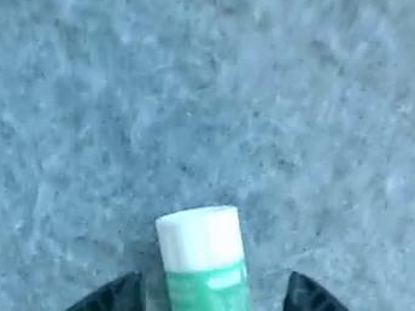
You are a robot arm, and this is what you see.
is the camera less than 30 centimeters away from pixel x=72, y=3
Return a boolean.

true

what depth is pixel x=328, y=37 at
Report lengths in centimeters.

15.4 centimeters

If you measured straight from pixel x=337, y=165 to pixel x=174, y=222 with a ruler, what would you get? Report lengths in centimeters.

5.1 centimeters

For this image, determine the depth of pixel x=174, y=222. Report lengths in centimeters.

12.7 centimeters

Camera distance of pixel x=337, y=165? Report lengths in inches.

6.0 inches

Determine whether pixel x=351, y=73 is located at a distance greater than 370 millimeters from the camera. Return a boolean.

false

